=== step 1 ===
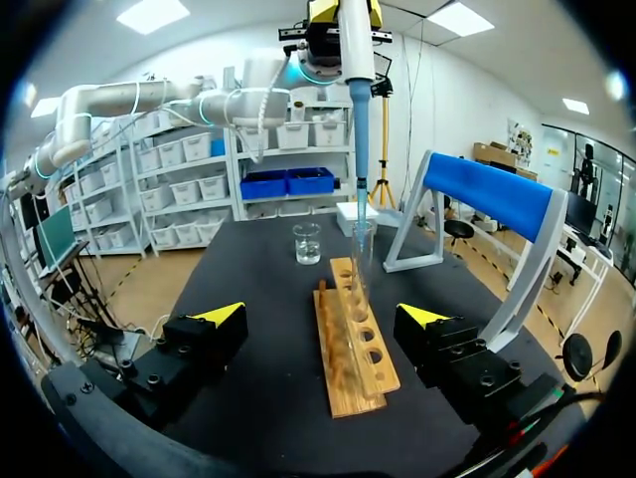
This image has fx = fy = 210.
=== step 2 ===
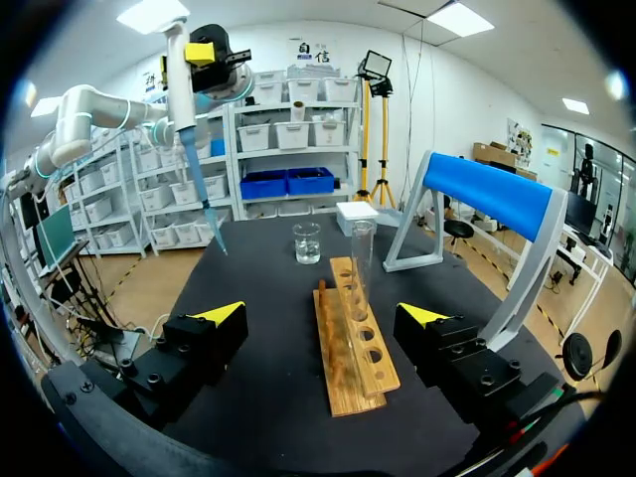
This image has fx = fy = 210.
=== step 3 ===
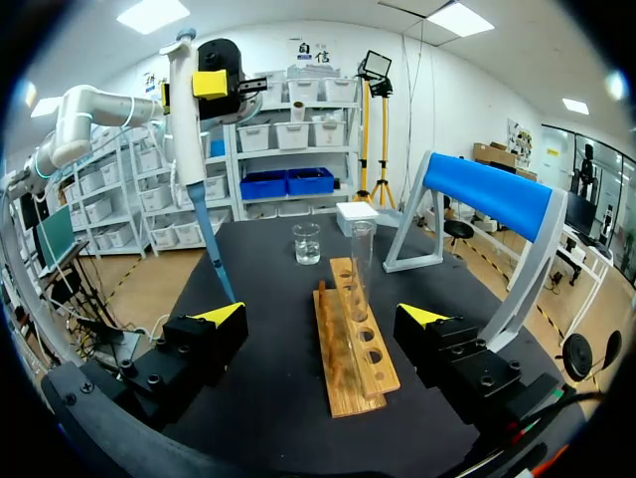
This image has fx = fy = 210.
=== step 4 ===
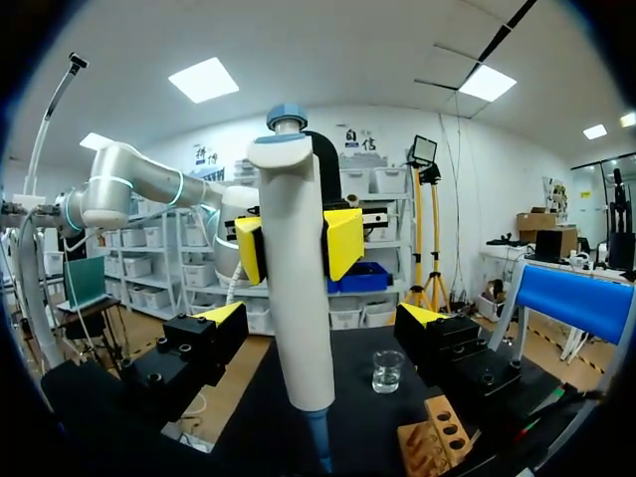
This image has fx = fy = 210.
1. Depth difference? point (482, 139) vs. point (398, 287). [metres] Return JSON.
{"result_m": 0.30}
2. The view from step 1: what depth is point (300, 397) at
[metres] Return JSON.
{"result_m": 0.21}
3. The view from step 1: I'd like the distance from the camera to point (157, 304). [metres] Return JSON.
{"result_m": 1.26}
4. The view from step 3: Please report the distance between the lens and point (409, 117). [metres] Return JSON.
{"result_m": 2.18}
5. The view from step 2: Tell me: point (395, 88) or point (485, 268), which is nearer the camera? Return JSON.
{"result": "point (485, 268)"}
